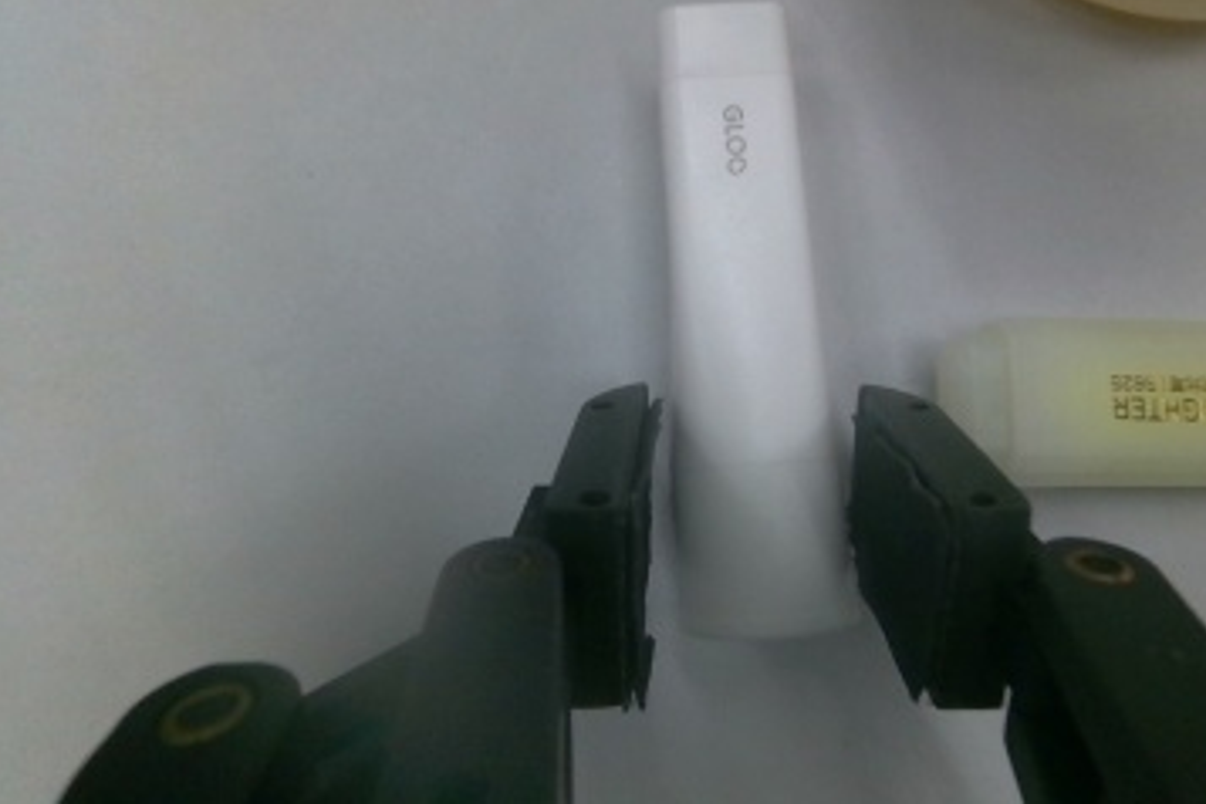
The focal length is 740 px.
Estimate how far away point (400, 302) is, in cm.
11.9
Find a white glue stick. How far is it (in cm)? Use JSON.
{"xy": [741, 332], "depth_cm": 8.6}
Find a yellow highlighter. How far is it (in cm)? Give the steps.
Position in the image: (1190, 427)
Opposite edges: (1170, 322), (1170, 484)
Apparent span = 484 − 322 = 162 px
Physical span ≈ 2.4 cm
Depth = focal length × physical span ÷ apparent span = 740 × 2.4 ÷ 162 = 11.0 cm
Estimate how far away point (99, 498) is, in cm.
11.5
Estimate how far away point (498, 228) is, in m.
0.121
